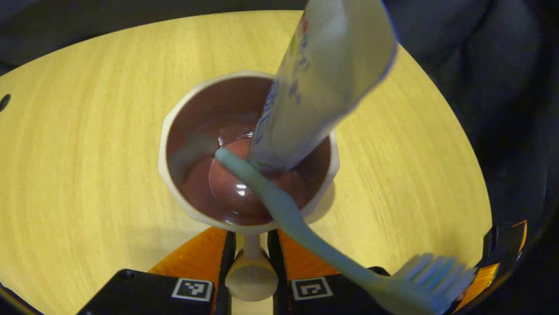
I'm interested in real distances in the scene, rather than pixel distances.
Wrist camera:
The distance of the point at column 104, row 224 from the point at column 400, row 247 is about 39.8 cm.
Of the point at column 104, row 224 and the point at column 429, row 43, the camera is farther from the point at column 429, row 43.
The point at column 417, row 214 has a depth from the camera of 27.8 cm.
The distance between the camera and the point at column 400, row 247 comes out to 25.6 cm.
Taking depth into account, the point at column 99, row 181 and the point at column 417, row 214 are 45.9 cm apart.
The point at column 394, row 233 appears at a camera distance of 26.3 cm.
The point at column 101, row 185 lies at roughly 22.9 cm from the camera.
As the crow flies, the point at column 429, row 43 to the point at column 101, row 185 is 89.4 cm.
